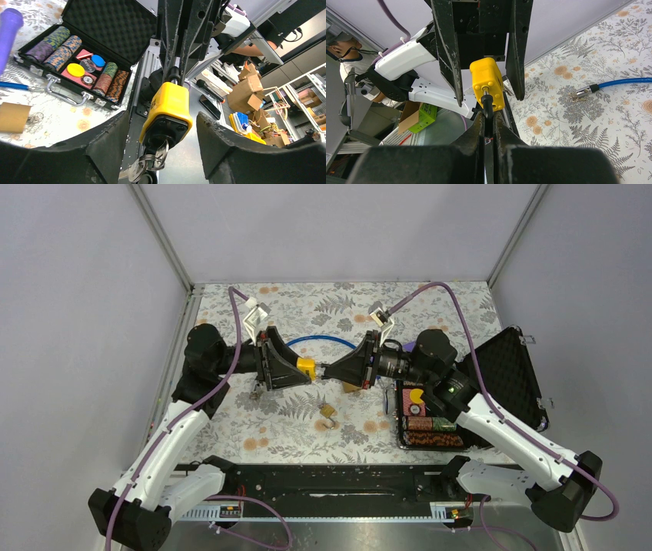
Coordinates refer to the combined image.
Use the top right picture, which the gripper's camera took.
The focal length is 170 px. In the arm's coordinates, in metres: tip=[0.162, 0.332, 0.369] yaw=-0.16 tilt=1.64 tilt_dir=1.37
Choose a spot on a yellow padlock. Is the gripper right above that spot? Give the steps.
Yellow padlock: pixel (487, 78)
Spot straight below the gripper: (489, 113)
Error right in the picture ≈ 0.010 m
Error up in the picture ≈ 0.026 m
Picture right, in the arm's axes = (cos(yaw), sin(yaw)) = (cos(-0.16), sin(-0.16)) = (0.987, -0.159)
Picture up, in the arm's axes = (-sin(yaw), cos(yaw)) = (0.159, 0.987)
Move = error right * picture right + error up * picture up = 0.010 * (0.987, -0.159) + 0.026 * (0.159, 0.987) = (0.014, 0.024) m
Target = tip + move = (0.162, 0.332) + (0.014, 0.024) = (0.176, 0.356) m
Distance to move = sqrt(0.014^2 + 0.024^2) = 0.028 m
Lined up (within 0.02 m)? 0.028 >= 0.02, so no
